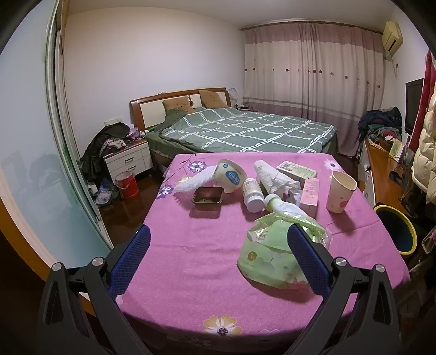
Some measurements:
Prompt: Say the depth of the green pouch seen at 275,254. In centimeters, please. A rough figure will do.
Response: 23

Prompt: In this picture, how far from the camera is the paper cup seen at 340,191? In centimeters, please. A rough figure will do.
Response: 30

Prompt: How far is the purple table seen at 190,254 from me, looking through this camera? In centimeters, please. A rough figure will do.
Response: 29

Prompt: Tell me the distance from the viewpoint to the spot at pixel 158,243. In centimeters, please. A rough figure will do.
Response: 32

Prompt: Range to the spot at pixel 311,104? In centimeters, please. A rough figure will do.
Response: 257

Prompt: Not the pixel distance, the real one: how far is the paper cup seen at 340,191 from the purple table seen at 190,254? In centimeters, please. A rough figure will do.
Response: 35

Prompt: does the camera sit more than 80 cm from the spot at pixel 292,144
Answer yes or no.
Response: Yes

